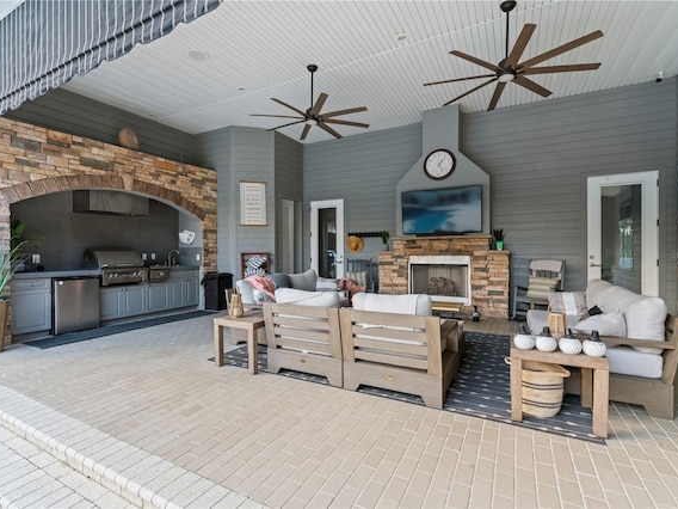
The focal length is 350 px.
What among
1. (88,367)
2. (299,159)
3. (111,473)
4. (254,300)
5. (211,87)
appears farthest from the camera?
(299,159)

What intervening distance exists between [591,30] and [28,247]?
27.3 feet

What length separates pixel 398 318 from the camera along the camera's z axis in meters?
2.75

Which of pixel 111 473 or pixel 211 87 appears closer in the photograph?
pixel 111 473

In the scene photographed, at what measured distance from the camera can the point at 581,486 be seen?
1816 mm

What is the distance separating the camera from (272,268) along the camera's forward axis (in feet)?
24.7

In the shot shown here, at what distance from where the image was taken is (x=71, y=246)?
18.8 feet

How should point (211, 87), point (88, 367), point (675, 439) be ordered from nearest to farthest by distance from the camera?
point (675, 439), point (88, 367), point (211, 87)

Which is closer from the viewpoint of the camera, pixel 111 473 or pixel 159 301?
pixel 111 473

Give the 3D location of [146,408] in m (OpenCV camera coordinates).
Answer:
(-1.51, 1.20, 2.68)

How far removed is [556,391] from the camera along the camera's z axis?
8.21 ft

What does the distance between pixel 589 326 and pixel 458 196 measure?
3.93 m

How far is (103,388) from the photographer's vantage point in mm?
3040

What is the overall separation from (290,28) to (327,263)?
5247 mm

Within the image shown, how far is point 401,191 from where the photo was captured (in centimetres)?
695

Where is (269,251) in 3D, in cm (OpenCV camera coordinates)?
(-153, -7, 752)

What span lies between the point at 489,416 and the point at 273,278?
11.9 ft

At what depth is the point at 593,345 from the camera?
2354 mm

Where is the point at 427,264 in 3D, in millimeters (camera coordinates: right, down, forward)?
(1739, 198, 6832)

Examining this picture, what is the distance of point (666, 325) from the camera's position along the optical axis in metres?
2.67

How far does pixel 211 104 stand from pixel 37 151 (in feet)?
9.10

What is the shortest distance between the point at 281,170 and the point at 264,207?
1.00 metres

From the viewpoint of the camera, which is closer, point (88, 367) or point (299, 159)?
point (88, 367)
